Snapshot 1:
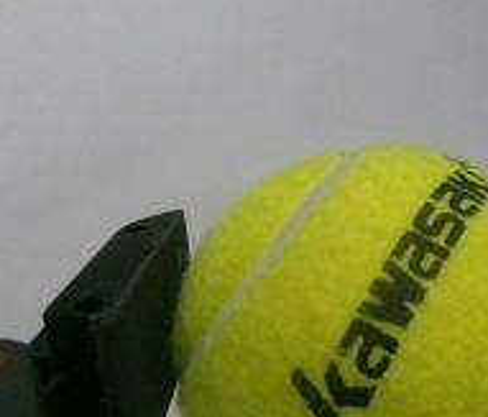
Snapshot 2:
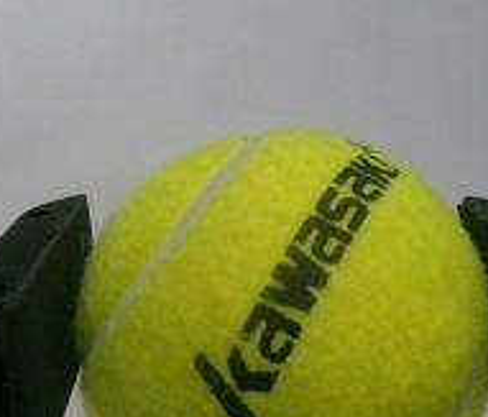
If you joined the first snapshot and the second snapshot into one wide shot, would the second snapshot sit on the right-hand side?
Yes.
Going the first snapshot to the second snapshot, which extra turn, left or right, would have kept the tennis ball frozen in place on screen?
Left.
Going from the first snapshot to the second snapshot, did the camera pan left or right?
Right.
